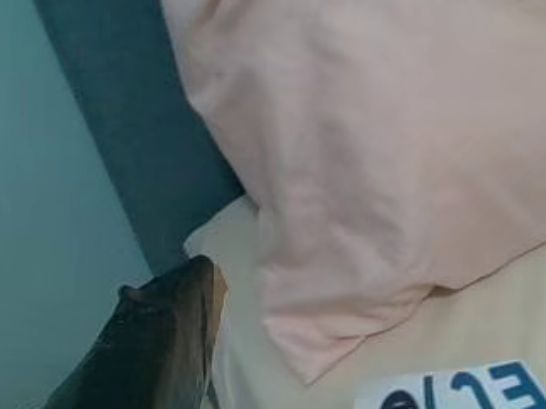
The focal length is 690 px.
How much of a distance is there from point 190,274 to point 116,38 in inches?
18.17

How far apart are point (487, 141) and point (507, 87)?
1.45 inches

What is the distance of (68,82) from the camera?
0.61 metres

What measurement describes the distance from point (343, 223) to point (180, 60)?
0.16 metres

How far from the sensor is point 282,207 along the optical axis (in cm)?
46.1

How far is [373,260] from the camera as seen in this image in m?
0.44

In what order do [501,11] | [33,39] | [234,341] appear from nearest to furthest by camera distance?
[501,11] → [234,341] → [33,39]

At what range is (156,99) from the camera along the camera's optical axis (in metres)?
0.56

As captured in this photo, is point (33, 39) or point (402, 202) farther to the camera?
point (33, 39)

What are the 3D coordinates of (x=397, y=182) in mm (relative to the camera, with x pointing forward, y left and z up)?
(422, -78, 14)

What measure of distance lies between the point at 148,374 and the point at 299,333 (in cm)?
39.8

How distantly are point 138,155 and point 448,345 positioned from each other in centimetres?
30.3

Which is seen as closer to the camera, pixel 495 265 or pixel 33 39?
pixel 495 265

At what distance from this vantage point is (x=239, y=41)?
440 mm

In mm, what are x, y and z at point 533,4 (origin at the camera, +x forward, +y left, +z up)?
(419, -165, 126)

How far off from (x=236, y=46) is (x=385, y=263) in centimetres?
17.0

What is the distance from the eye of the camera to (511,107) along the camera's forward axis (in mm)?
426

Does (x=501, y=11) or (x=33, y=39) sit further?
(x=33, y=39)

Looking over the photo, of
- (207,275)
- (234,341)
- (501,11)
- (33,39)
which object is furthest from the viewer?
(33,39)

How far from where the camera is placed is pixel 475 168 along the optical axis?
429 millimetres

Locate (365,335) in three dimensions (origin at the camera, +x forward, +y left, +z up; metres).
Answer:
(0.459, -0.063, -0.088)

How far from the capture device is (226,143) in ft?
1.60

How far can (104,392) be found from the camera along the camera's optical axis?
2.89 inches
